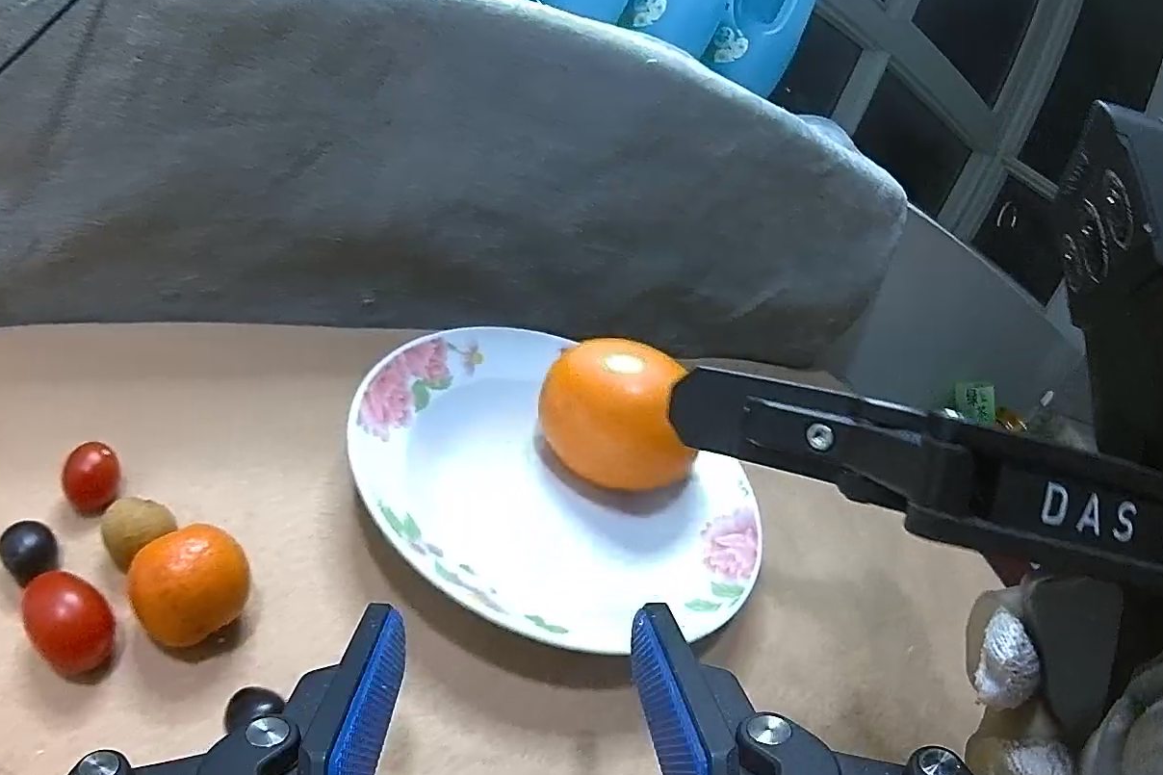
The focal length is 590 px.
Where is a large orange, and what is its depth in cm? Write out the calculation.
Position in the image: (607, 426)
Endpoints: (605, 339), (623, 489)
Apparent span = √((623 − 605)² + (489 − 339)²) = 151 px
Real span ≈ 6.4 cm
Distance from the camera = focal length × real span / apparent span = 590 × 6.4 / 151 = 25.0 cm
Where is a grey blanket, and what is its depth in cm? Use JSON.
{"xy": [271, 131], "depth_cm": 21.6}
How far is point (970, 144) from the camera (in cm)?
119.7
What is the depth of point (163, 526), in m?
0.172
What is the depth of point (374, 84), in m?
0.216
